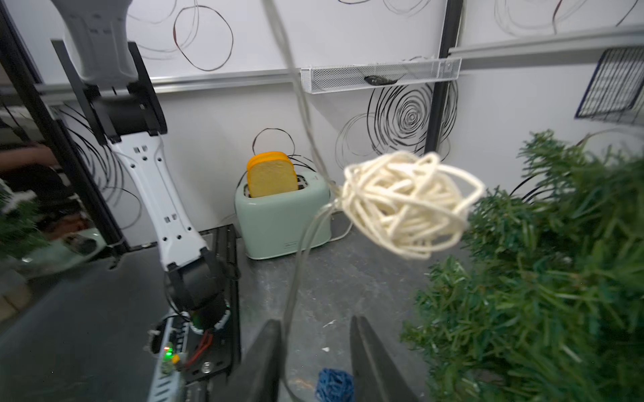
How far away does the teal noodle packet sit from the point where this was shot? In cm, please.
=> This image doesn't seem to have a teal noodle packet in it.
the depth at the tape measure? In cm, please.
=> There isn't a tape measure in this view.
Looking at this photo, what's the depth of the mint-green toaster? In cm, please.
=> I'd estimate 51.5cm.
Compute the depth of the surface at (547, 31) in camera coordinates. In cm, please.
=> The depth is 49.9cm.
